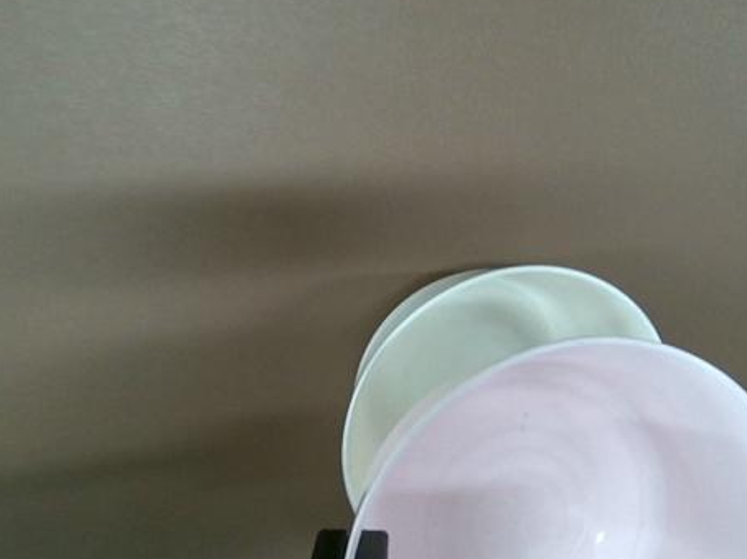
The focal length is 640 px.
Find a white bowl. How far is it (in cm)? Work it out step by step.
Location: (469, 338)
Edge pixels: (345, 424), (603, 280)
Span in the image = √((603 - 345)² + (424 - 280)²) = 295 px
Real span ≈ 11.1 cm
Depth = focal length · real span / span in the image = 640 · 11.1 / 295 = 24.1 cm
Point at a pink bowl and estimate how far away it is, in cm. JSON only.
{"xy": [601, 520], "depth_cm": 20.0}
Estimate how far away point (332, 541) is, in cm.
15.4
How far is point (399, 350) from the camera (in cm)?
24.1
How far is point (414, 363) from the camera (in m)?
0.25
